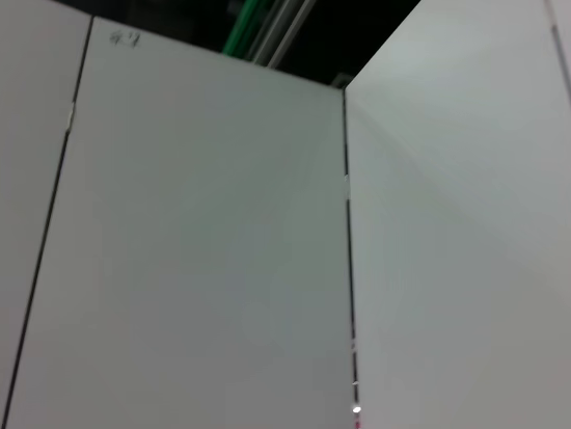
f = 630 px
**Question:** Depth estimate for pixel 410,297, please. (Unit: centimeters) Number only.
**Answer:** 75.9

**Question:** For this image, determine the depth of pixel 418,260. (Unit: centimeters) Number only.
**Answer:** 75.6

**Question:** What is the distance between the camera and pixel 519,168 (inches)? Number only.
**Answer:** 24.5

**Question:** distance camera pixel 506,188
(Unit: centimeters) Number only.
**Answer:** 63.5

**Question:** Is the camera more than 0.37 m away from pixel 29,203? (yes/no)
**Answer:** Yes.

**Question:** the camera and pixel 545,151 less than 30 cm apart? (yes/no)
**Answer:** No.

